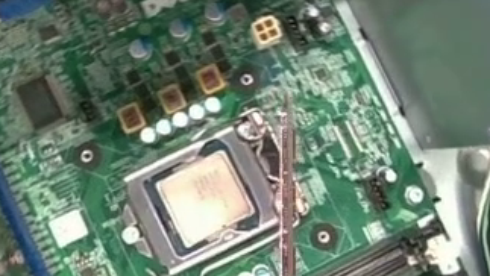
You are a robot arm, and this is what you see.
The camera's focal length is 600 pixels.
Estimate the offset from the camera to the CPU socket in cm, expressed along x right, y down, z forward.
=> (-2.1, 3.3, 25.0)
